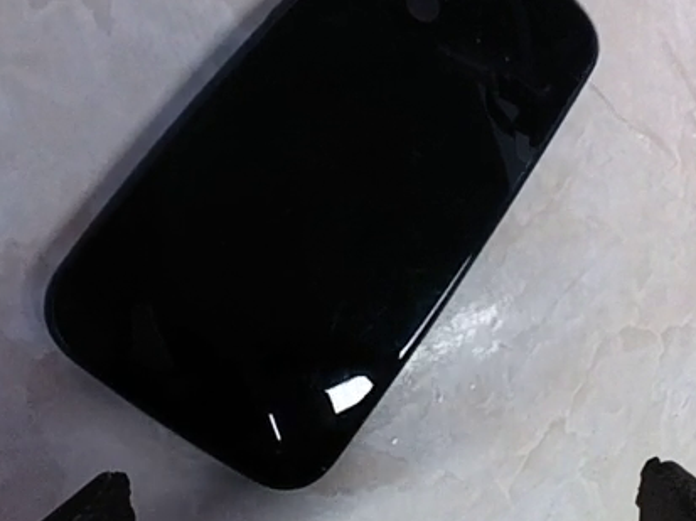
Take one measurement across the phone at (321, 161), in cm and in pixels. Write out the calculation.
True span ≈ 7.1 cm
Edge pixels: (214, 81), (465, 269)
Span in the image = √((465 − 214)² + (269 − 81)²) = 314 px
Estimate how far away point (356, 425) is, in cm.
12.8
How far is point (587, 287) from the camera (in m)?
0.17
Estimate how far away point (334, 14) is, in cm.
12.7
